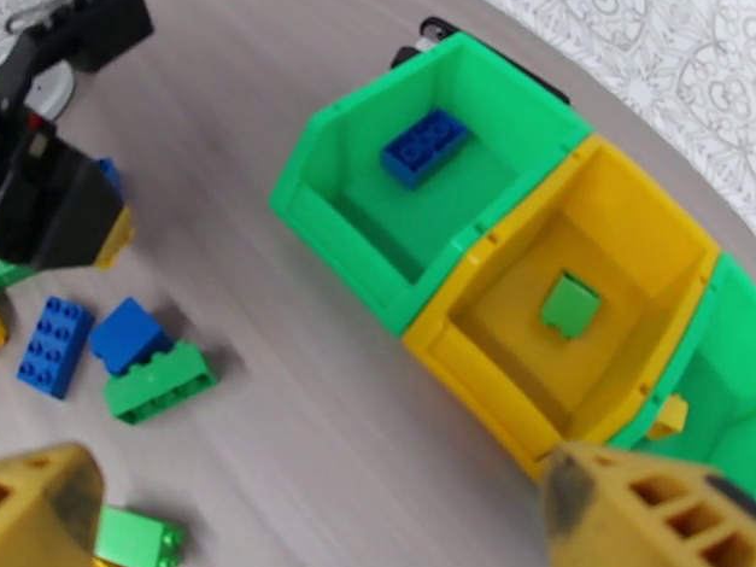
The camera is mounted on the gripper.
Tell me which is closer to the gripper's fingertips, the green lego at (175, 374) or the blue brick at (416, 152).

green lego

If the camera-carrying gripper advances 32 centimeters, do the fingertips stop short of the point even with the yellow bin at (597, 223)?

no

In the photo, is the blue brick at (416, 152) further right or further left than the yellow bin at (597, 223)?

left

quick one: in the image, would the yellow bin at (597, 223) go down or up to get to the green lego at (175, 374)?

down

